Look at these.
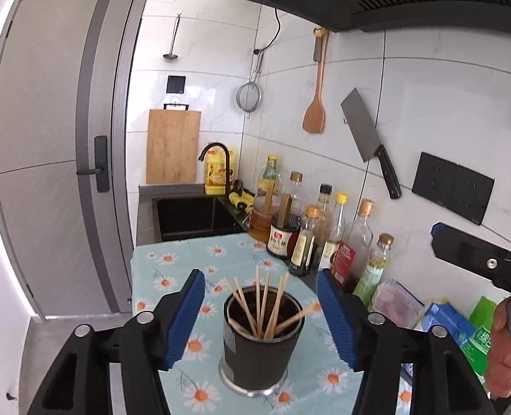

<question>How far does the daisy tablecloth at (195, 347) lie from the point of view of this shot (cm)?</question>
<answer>about 36.1 cm</answer>
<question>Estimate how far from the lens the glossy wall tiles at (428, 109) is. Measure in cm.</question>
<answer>about 33.5 cm</answer>
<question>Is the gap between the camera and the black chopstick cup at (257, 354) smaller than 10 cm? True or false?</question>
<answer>false</answer>
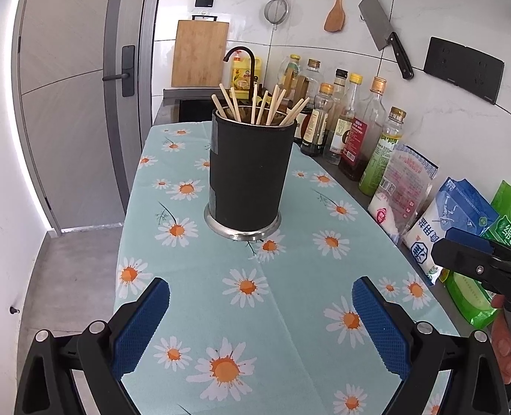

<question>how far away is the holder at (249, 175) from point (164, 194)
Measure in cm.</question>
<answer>about 19.0 cm</answer>
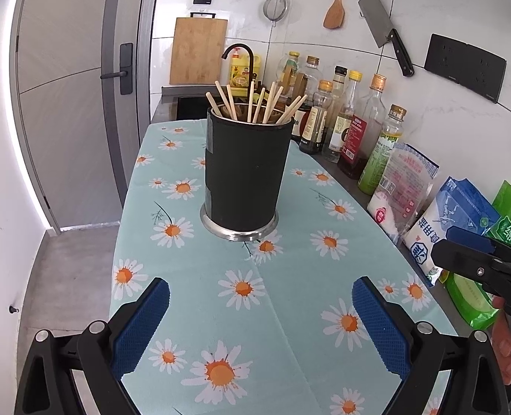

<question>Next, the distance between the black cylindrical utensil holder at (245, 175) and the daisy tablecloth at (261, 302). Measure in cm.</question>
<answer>about 14.5 cm</answer>
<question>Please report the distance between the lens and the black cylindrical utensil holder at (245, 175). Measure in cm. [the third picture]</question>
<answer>about 26.2 cm</answer>
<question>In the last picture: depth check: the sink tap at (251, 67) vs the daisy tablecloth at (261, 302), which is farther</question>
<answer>the sink tap</answer>
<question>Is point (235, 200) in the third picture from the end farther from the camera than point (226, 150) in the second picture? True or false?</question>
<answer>true</answer>
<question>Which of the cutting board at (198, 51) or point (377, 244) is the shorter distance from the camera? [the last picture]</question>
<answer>point (377, 244)</answer>
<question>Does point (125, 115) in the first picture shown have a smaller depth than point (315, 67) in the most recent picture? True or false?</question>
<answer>false</answer>
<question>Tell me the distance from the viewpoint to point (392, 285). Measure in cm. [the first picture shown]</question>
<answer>about 36.9 cm</answer>
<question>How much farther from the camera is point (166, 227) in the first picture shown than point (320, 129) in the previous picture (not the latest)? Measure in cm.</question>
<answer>52.5 cm</answer>
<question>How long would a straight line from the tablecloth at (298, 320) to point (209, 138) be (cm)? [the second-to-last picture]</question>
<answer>about 51.7 cm</answer>
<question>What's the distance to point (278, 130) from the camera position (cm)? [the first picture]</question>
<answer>about 86.0 cm</answer>
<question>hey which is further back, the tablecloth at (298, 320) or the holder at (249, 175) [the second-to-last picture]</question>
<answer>the holder</answer>
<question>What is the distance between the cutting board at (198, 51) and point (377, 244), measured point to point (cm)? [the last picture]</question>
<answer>about 111.1 cm</answer>
